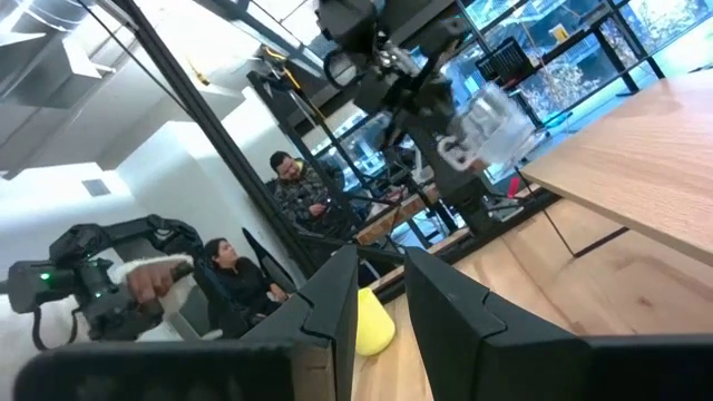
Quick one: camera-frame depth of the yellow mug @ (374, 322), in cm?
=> 61.6 cm.
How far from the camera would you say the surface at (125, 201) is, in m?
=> 3.891 m.
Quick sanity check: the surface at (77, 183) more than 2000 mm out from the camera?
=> Yes.
